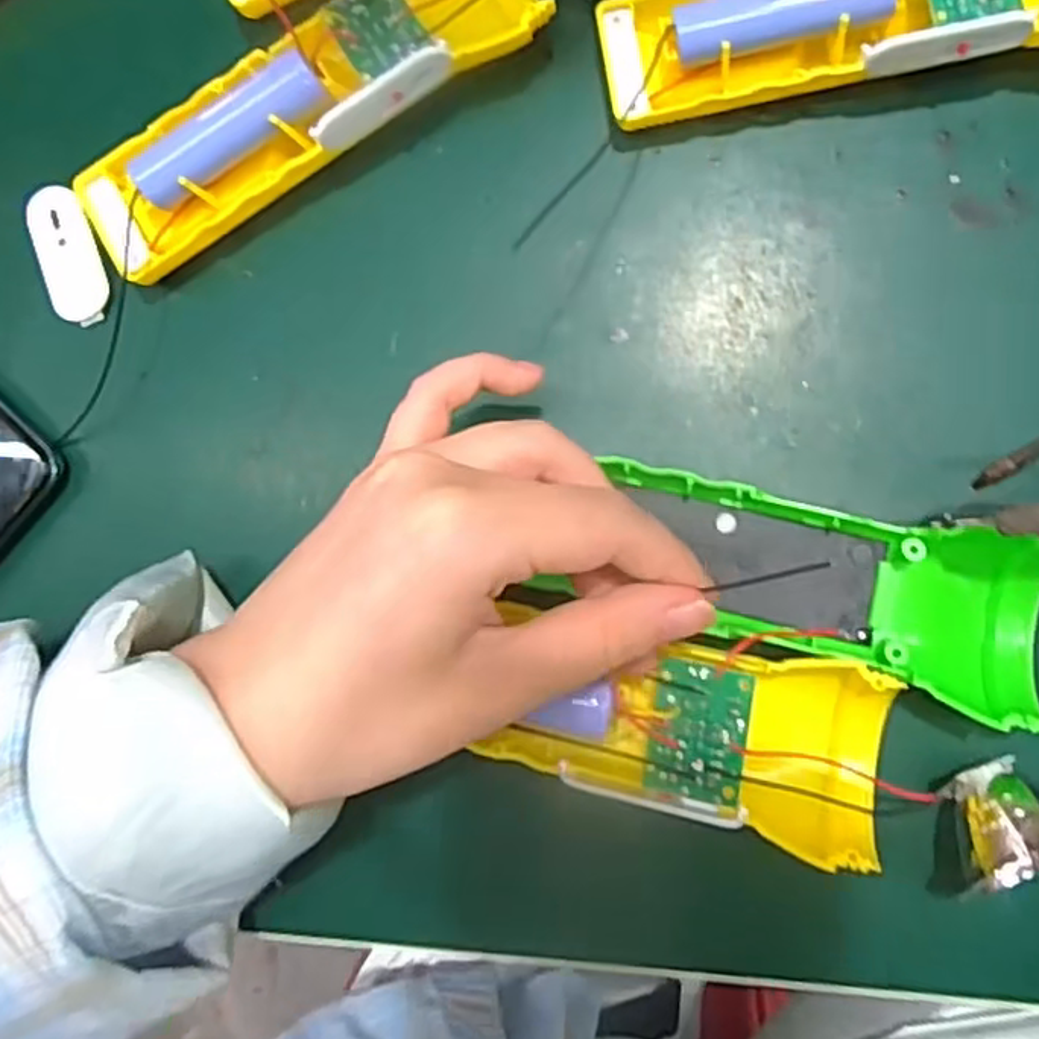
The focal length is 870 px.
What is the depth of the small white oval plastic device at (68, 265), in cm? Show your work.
Opposite edges: (44, 186), (89, 327)
Actual span ≈ 5.0 cm
Span in pixels = √((89 - 44)² + (327 - 186)²) = 148 px
Depth = focal length × actual span / span in pixels = 870 × 5.0 / 148 = 29.4 cm
